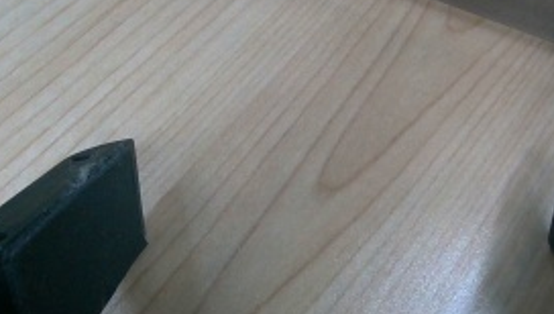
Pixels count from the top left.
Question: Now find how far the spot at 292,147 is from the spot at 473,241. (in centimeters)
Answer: 4.6 cm.

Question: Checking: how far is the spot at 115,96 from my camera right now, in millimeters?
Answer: 115 mm.

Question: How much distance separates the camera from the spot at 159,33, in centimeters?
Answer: 12.3 cm.

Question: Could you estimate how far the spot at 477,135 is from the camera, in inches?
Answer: 4.1 in.

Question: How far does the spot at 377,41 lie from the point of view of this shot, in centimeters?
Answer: 11.8 cm.

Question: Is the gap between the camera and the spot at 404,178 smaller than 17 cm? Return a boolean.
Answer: True

